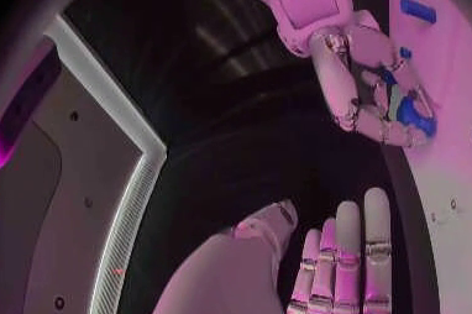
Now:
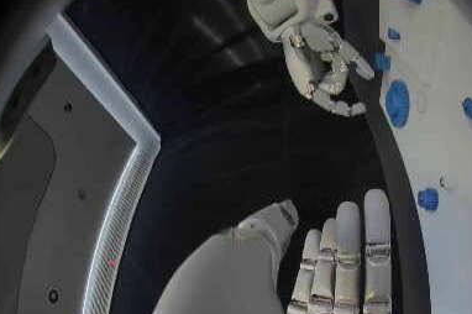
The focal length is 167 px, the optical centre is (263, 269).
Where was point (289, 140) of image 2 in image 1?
[295, 151]
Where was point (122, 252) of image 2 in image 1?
[129, 261]
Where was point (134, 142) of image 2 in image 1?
[140, 152]
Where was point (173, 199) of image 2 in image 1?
[179, 209]
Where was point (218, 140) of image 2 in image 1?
[223, 150]
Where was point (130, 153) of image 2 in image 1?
[136, 163]
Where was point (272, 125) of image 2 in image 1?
[277, 136]
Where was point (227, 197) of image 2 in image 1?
[234, 208]
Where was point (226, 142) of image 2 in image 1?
[232, 153]
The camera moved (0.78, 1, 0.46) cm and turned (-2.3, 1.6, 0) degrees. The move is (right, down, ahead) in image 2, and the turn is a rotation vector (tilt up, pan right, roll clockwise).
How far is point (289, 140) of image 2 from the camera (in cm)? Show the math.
Match in image 1: (295, 151)
Lens distortion: too large to triangulate
Depth ≈ 78.4 cm
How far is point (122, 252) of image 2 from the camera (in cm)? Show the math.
Match in image 1: (129, 261)
Lens distortion: too large to triangulate
Depth ≈ 99.0 cm
